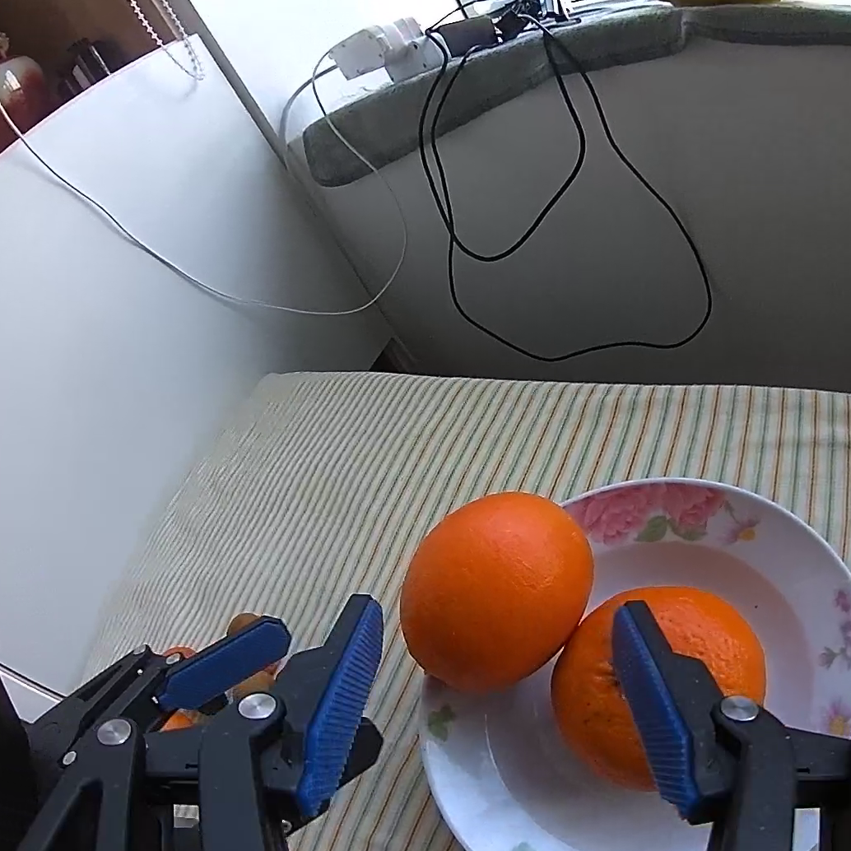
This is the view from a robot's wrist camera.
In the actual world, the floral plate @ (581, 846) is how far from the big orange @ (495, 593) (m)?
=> 0.102
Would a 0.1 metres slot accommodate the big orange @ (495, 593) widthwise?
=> Yep.
